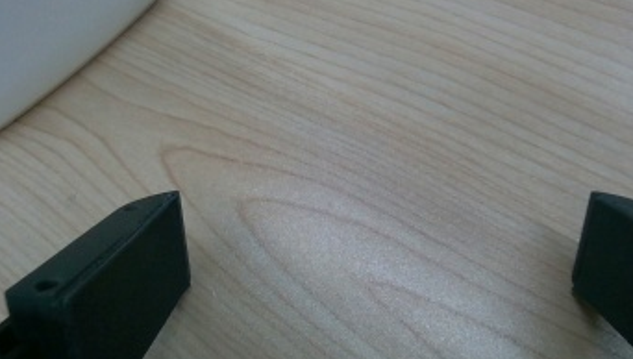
Report the depth value at the spot at pixel <391, 152>. I need it in cm. -> 11.1 centimetres.
Could you estimate how far the spot at pixel <515, 222> is from the camera in cm? -> 10.0 centimetres.
Tell me the distance from the viewpoint to the spot at pixel <428, 185>. I need it in cm. -> 10.6 centimetres.
Tell me the distance from the viewpoint to the spot at pixel <628, 193>. I need it in cm. -> 10.1 centimetres.
Depth reading at the spot at pixel <591, 100> in cm? -> 11.5 centimetres.
How far away does the spot at pixel <421, 132> sit from the point where this was shot in cm? -> 11.4 centimetres.
